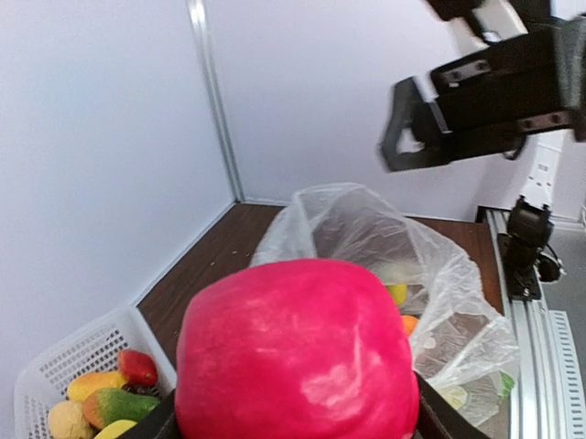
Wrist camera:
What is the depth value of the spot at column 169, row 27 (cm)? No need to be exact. 61
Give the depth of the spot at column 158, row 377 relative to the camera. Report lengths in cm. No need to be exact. 37
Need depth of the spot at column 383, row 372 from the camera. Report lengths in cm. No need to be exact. 6
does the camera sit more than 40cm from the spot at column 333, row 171 Yes
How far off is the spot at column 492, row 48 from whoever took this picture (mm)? 136
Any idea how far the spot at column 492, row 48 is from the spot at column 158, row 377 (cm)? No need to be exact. 50
